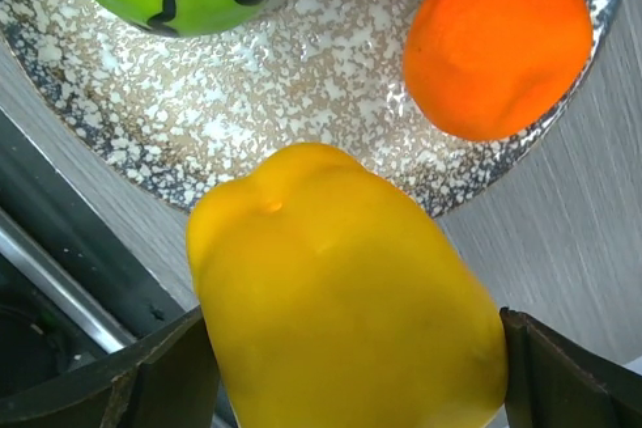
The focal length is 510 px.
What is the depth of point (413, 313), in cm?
11.2
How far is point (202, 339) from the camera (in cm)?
12.5
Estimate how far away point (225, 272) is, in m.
0.11
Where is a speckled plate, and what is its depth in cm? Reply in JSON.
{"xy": [284, 92], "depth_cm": 24.0}
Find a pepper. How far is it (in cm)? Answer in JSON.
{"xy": [349, 354], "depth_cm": 10.8}
